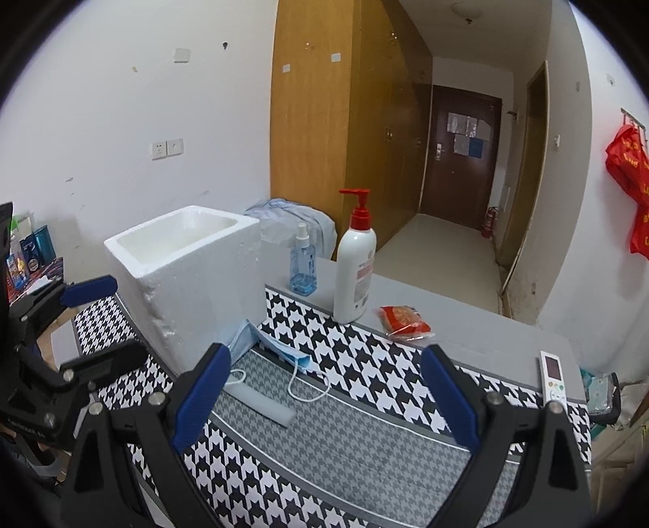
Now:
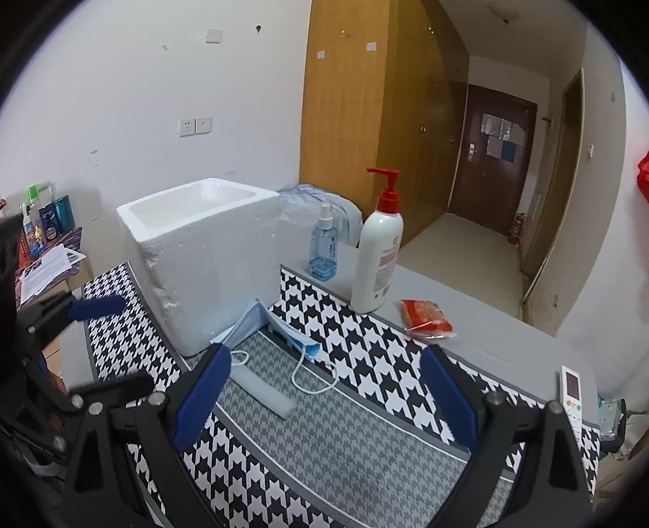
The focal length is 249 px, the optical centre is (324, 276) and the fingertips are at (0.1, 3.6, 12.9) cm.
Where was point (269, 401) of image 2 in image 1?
[270, 412]
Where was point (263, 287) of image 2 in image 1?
[251, 308]
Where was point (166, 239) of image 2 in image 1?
[161, 273]
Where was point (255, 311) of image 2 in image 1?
[246, 331]
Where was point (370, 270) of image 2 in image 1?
[349, 283]
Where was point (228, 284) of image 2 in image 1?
[220, 308]
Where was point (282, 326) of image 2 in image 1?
[272, 343]
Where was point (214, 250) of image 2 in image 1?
[205, 279]
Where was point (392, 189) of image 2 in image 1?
[363, 207]
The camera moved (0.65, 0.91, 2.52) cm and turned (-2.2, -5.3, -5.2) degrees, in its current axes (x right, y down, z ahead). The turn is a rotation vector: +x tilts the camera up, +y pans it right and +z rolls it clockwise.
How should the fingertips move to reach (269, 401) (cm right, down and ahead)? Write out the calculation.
In image 1: (270, 412)
Lens distortion: too large to triangulate
Depth ~ 22.5 cm
Right of the camera ~ -5.6 cm
Down from the camera ~ 12.6 cm
Offset = (right, down, depth) - fingertips = (-5.6, 12.6, 22.5) - (0.1, 3.6, 12.9) = (-5.7, 9.0, 9.6) cm
Between the fingers? no
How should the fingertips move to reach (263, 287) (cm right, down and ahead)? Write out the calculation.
In image 1: (251, 308)
Lens distortion: too large to triangulate
Depth ~ 32.4 cm
Right of the camera ~ -8.1 cm
Down from the camera ~ 1.5 cm
Offset = (right, down, depth) - fingertips = (-8.1, 1.5, 32.4) - (0.1, 3.6, 12.9) = (-8.2, -2.1, 19.5) cm
Between the fingers? no
